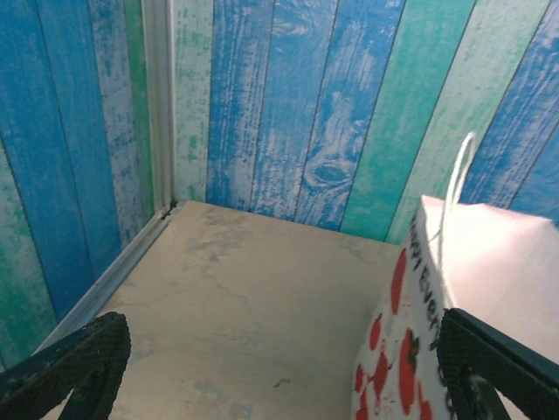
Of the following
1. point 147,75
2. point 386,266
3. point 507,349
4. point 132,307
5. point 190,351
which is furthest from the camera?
point 386,266

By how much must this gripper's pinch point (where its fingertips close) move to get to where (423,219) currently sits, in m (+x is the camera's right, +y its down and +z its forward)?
(0.112, -0.026, 0.174)

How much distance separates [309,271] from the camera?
22.76 inches

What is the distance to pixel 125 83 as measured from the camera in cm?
51.3

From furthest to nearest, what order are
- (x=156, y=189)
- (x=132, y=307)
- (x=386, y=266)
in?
(x=156, y=189)
(x=386, y=266)
(x=132, y=307)

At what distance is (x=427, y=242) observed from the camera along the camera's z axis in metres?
0.244

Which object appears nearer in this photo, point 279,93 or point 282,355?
point 282,355

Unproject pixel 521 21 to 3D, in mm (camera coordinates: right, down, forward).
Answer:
(342, -268, 480)

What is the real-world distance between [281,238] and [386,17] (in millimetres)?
400

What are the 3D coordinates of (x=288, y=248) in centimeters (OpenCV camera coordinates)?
(1.4, 6.8, 62.3)

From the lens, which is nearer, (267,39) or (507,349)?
(507,349)

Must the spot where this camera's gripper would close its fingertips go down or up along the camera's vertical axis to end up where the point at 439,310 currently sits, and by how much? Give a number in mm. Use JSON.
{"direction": "down", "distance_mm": 25}

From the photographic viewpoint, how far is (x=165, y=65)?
22.57 inches

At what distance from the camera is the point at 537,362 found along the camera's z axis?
63mm

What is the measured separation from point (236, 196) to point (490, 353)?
2.138 ft

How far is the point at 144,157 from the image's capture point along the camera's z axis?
0.623 meters

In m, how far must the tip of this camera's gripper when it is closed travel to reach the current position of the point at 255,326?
0.400

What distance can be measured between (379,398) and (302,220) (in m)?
0.443

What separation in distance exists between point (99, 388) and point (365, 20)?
0.569 metres

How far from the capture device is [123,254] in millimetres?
607

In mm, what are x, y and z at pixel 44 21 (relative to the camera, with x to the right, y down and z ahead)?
(-244, -194, 347)

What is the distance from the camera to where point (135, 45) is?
516mm

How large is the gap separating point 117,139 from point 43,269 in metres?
0.214

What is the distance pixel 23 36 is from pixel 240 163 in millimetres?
387

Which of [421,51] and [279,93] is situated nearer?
[421,51]

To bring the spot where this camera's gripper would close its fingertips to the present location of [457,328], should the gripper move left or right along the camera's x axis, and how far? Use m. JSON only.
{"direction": "right", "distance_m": 0.044}

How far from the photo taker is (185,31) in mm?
559
